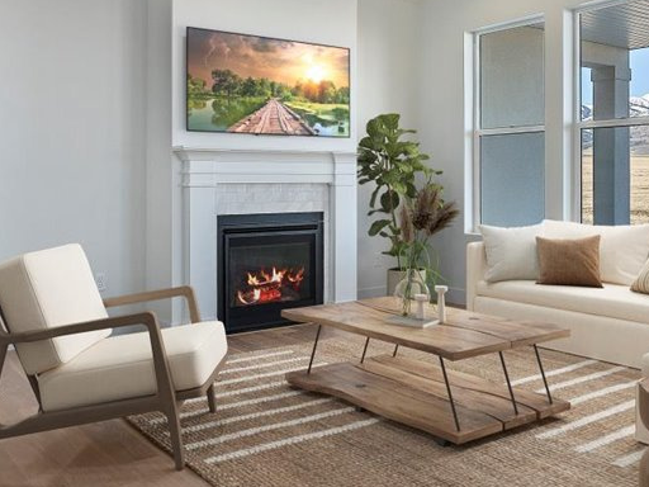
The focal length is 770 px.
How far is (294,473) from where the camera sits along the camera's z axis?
10.2ft

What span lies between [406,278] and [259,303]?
2.25 metres

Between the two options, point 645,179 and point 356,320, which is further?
point 645,179

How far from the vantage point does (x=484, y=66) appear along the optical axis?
677cm

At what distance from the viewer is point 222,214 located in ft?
19.0

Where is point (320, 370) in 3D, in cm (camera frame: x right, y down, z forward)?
(-1, 69, 437)

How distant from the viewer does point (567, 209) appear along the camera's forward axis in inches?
235

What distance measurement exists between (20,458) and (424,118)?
4.97 metres

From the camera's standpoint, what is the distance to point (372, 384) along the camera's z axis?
4.05 meters

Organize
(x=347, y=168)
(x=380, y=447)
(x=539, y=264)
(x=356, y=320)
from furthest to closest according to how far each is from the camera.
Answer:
(x=347, y=168) > (x=539, y=264) > (x=356, y=320) > (x=380, y=447)

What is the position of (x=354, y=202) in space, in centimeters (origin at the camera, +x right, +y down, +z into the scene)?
(26, -35, 640)

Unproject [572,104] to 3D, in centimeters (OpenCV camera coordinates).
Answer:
(197, -110, 591)

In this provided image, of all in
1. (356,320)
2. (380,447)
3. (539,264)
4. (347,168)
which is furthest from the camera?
(347,168)

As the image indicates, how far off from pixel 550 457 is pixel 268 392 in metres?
1.59

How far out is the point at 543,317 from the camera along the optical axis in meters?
5.04

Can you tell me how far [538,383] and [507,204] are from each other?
8.98 ft

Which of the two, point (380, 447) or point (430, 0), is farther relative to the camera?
point (430, 0)

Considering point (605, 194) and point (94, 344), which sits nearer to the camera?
point (94, 344)

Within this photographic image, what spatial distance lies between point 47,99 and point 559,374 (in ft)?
13.1

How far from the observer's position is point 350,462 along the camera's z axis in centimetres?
319

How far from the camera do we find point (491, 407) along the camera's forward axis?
3.61m

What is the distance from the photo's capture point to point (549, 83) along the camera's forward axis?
598 cm

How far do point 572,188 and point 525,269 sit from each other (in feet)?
3.14
